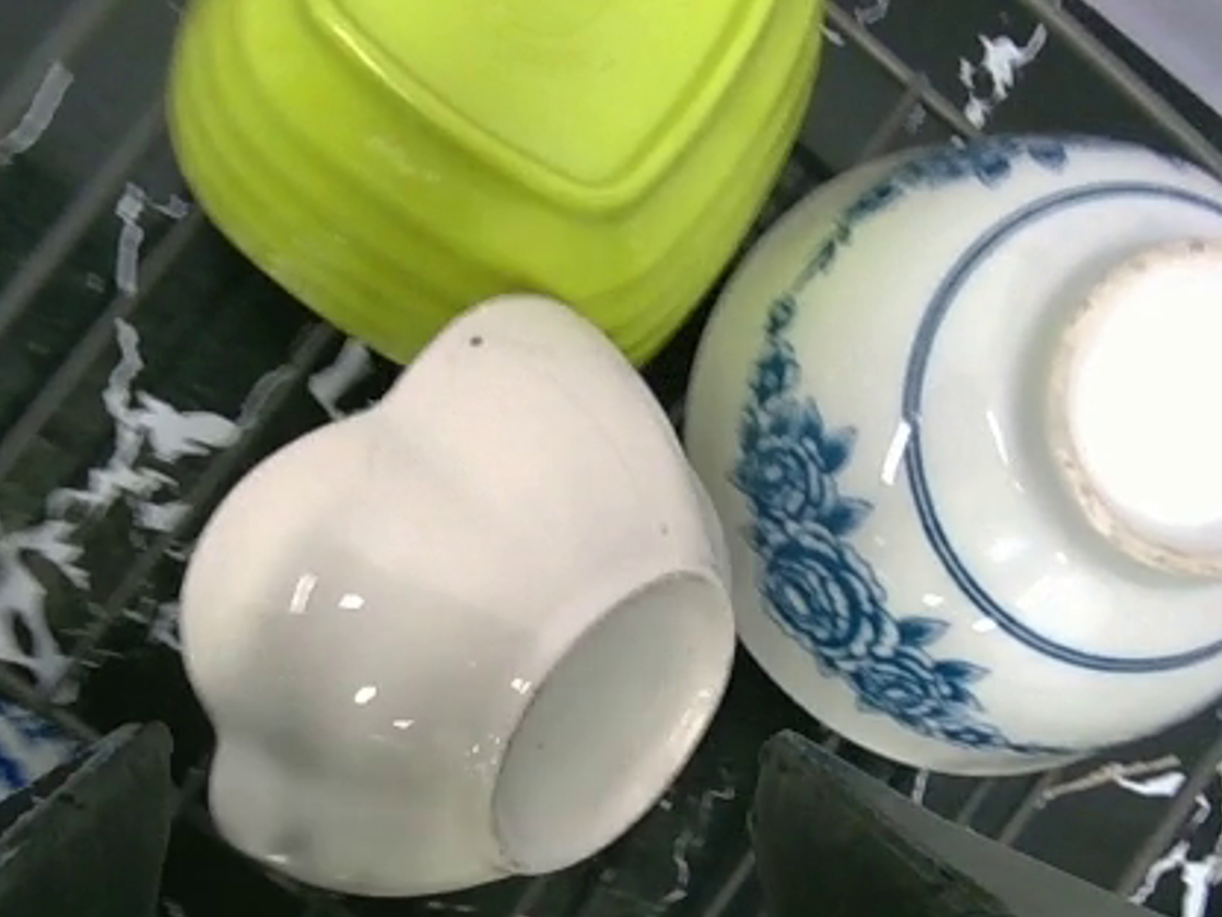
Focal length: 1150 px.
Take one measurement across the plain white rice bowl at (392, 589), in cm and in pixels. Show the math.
True span ≈ 8.5 cm
Edges: (215, 815), (688, 467)
Span in the image = √((688 − 215)² + (815 − 467)²) = 587 px
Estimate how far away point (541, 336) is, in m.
0.16
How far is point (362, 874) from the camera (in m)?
0.17
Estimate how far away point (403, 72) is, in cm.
15.7
